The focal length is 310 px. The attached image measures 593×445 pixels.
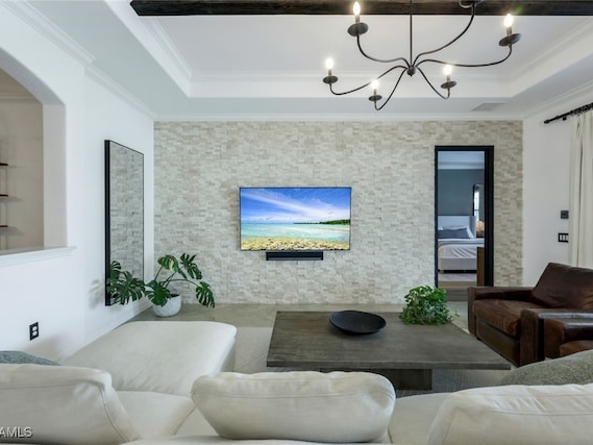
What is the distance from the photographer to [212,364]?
170cm

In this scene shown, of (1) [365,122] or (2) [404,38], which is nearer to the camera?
(2) [404,38]

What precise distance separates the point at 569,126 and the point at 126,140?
5.22m

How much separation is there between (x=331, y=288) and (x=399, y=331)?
2.11m

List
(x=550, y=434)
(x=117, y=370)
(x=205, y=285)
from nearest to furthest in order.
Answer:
(x=550, y=434)
(x=117, y=370)
(x=205, y=285)

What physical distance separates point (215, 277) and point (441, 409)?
3.93 metres

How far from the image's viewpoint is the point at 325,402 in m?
0.78

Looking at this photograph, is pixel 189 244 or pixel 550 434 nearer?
pixel 550 434

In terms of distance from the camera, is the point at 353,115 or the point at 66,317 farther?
the point at 353,115

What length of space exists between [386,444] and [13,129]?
429 centimetres

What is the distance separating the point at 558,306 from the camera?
2.79m

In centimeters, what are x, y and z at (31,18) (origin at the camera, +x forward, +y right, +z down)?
(212, -181, -140)

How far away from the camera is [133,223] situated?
3721mm

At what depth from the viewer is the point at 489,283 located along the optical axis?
4388mm

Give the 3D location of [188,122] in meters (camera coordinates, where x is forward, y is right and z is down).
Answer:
(4.31, -1.51, -1.39)

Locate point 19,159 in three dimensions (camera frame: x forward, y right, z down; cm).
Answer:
(323, -290, -65)

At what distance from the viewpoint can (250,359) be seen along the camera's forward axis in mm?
2702

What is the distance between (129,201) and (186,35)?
191 centimetres

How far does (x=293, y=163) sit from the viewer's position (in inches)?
170

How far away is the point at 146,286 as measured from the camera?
3605 millimetres

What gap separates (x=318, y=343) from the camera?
2052 millimetres

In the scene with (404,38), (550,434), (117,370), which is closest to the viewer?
(550,434)

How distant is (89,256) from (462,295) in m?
5.08
